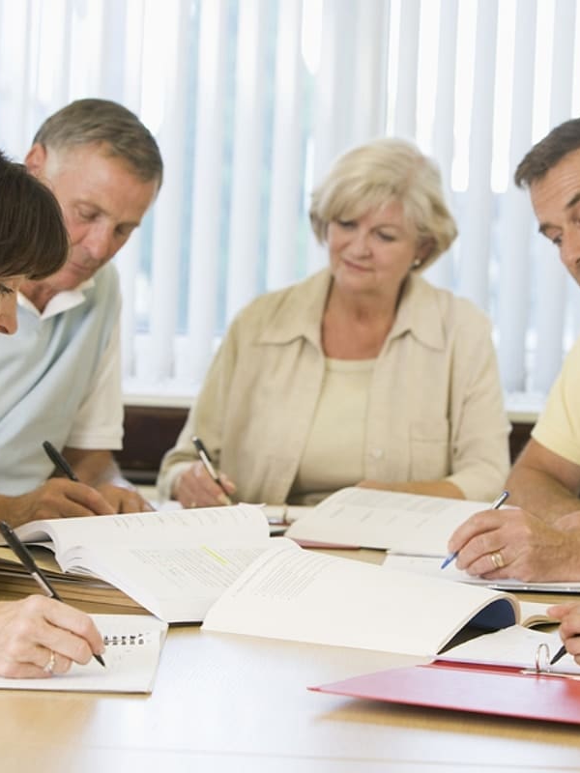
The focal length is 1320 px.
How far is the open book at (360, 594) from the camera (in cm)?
144.5
